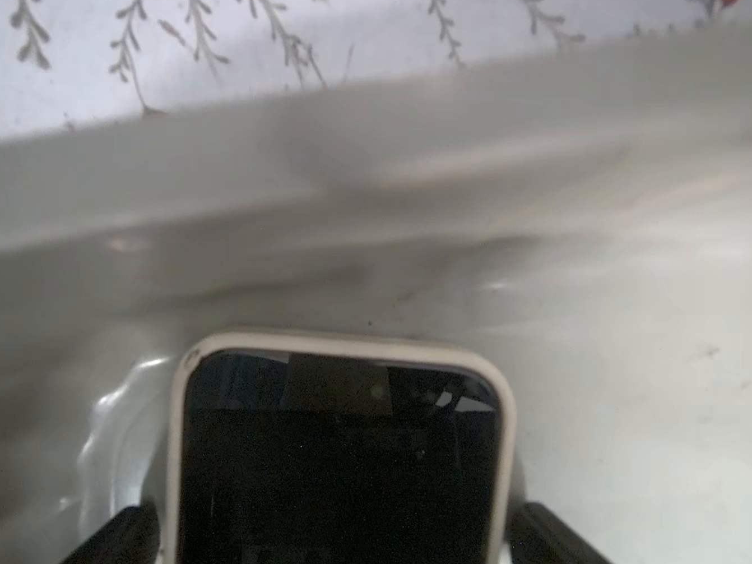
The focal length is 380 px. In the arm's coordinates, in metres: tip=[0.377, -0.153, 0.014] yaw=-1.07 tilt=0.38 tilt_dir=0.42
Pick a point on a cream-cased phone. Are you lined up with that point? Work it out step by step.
Cream-cased phone: pixel (337, 498)
Spot straight below the gripper: (327, 523)
Gap right in the picture ~ 0.002 m
Gap up in the picture ~ 0.009 m
Picture right, in the arm's axes = (cos(yaw), sin(yaw)) = (cos(-1.07), sin(-1.07)) = (0.480, -0.877)
Picture up, in the arm's axes = (-sin(yaw), cos(yaw)) = (0.877, 0.480)
Move = gap right * picture right + gap up * picture up = 0.002 * (0.480, -0.877) + 0.009 * (0.877, 0.480) = (0.009, 0.003) m
Target = tip + move = (0.377, -0.153) + (0.009, 0.003) = (0.386, -0.150) m
Distance to move = sqrt(0.009**2 + 0.003**2) = 0.009 m
Lined up (within 0.02 m)? 0.009 < 0.02, so yes
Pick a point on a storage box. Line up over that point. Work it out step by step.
Storage box: pixel (197, 207)
Spot straight below the gripper: (327, 523)
Gap right in the picture ~ -0.031 m
Gap up in the picture ~ 0.074 m
Picture right, in the arm's axes = (cos(yaw), sin(yaw)) = (cos(-1.07), sin(-1.07)) = (0.480, -0.877)
Picture up, in the arm's axes = (-sin(yaw), cos(yaw)) = (0.877, 0.480)
Move = gap right * picture right + gap up * picture up = -0.031 * (0.480, -0.877) + 0.074 * (0.877, 0.480) = (0.050, 0.063) m
Target = tip + move = (0.377, -0.153) + (0.050, 0.063) = (0.427, -0.090) m
Distance to move = sqrt(0.050**2 + 0.063**2) = 0.080 m
Lined up before moving (within 0.02 m)? 0.080 >= 0.02, so no
